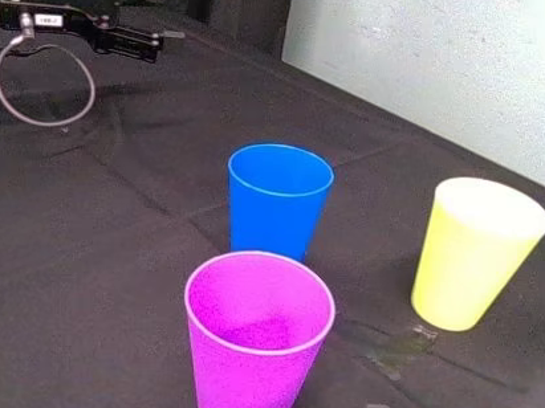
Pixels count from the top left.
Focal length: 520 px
**Question:** open gripper how much for the yellow cup at (463,289)?
**Answer:** Something like 6 centimetres.

**Question:** Looking at this picture, how long is the yellow cup at (463,289)?
**Answer:** 9 centimetres or so.

**Question:** closer to camera: the yellow cup at (463,289) or the purple cup at (260,309)?
**Answer:** The purple cup sits closer.

